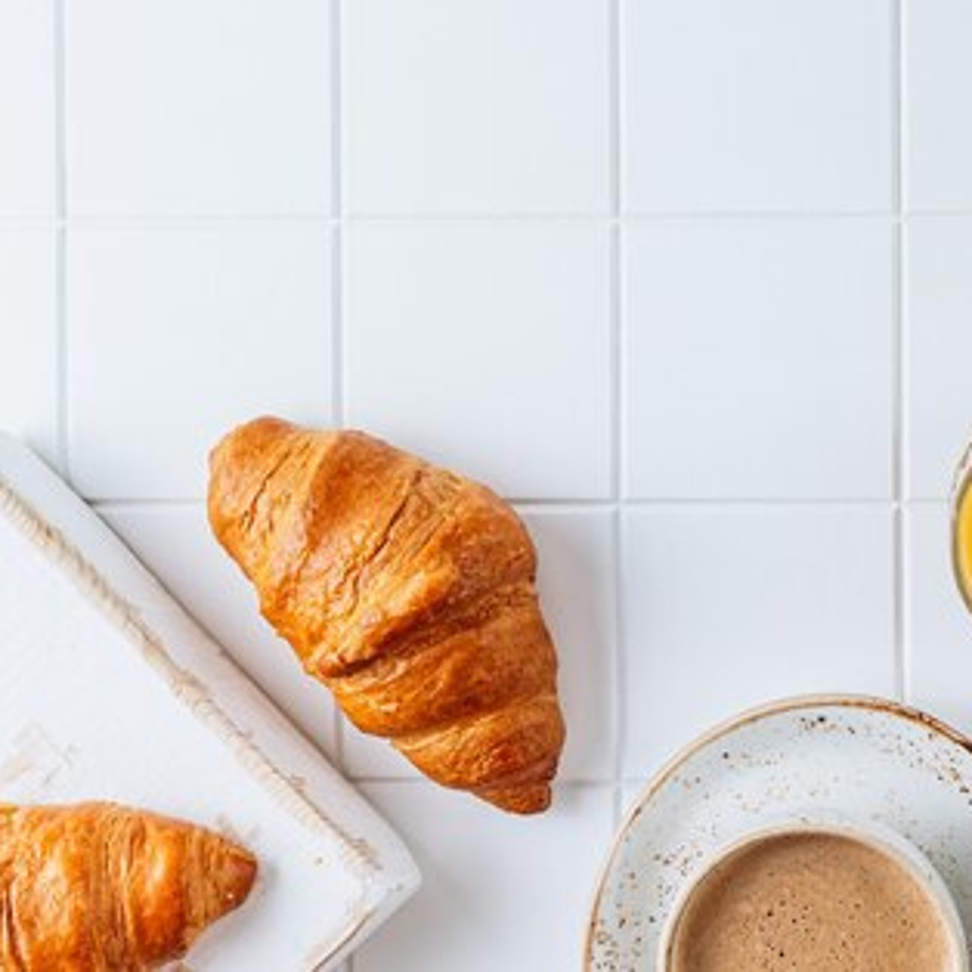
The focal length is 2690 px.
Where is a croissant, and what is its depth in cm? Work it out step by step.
Location: (400, 598)
Endpoints: (246, 425), (552, 775)
Size in the image = √((552 − 246)² + (775 − 425)²) = 465 px
Actual size ≈ 14.5 cm
Depth = focal length × actual size ÷ size in the image = 2690 × 14.5 ÷ 465 = 83.9 cm
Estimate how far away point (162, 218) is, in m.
0.880
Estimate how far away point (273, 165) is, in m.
0.880
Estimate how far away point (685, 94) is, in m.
0.875
